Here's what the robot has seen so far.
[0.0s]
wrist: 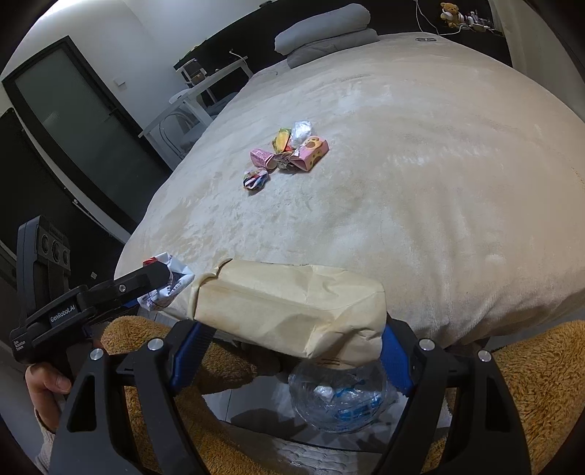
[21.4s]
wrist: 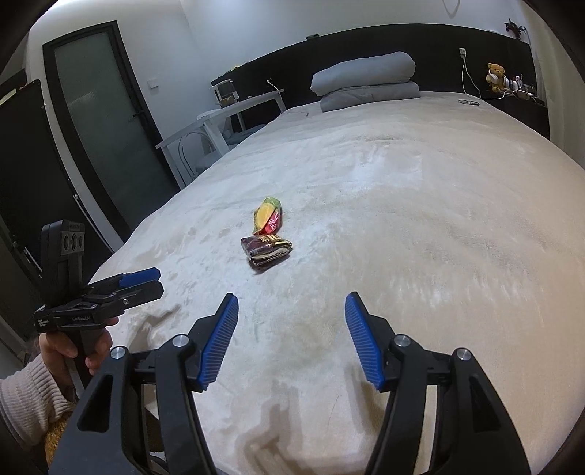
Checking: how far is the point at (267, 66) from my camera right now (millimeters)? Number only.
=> 1492
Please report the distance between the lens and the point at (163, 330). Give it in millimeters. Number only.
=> 273
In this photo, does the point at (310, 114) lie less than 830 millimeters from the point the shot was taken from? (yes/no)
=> No
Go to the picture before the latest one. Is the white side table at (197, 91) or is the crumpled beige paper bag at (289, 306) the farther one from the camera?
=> white side table
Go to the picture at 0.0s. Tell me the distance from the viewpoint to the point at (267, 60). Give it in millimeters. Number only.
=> 1455
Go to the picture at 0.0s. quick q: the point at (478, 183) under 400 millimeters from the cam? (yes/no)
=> Yes
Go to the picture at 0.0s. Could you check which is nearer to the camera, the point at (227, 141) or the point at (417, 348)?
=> point at (417, 348)
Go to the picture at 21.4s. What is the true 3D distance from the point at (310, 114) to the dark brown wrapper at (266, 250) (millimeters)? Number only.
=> 1314
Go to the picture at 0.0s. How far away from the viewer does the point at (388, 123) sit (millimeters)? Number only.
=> 341
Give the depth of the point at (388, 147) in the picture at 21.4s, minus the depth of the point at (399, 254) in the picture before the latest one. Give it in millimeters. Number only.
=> 206
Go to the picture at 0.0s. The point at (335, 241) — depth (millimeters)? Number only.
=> 276
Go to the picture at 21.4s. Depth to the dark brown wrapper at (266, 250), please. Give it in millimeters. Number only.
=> 275
